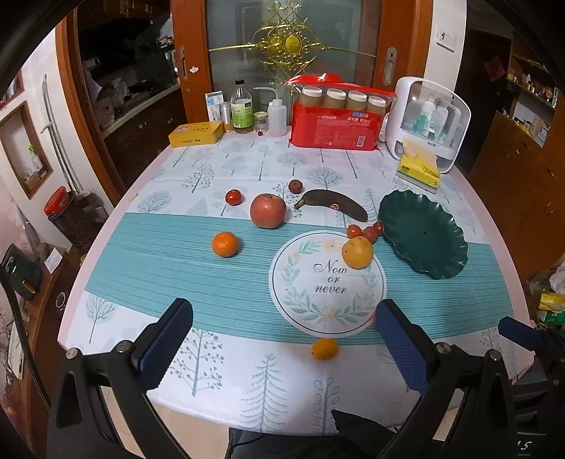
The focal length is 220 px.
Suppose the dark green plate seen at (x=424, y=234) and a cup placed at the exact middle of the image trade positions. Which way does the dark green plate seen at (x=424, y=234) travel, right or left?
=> left
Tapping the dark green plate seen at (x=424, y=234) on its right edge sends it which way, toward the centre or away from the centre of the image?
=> toward the centre
